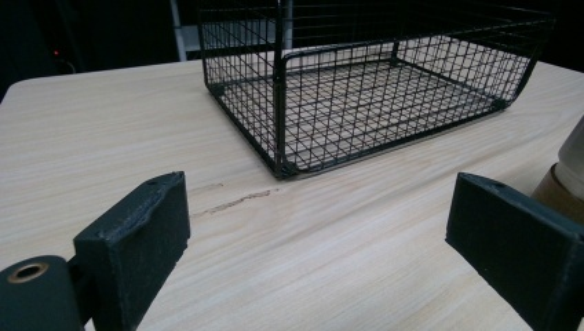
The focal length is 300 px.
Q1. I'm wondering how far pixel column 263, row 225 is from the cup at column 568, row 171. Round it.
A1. 20 cm

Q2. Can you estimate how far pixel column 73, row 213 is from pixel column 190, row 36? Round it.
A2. 194 cm

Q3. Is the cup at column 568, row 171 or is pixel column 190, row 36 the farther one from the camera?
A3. Pixel column 190, row 36

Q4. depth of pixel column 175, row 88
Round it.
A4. 38 cm

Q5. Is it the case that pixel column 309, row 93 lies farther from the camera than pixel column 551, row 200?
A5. Yes

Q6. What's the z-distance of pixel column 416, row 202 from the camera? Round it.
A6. 23 cm

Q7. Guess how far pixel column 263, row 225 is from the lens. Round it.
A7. 20 cm

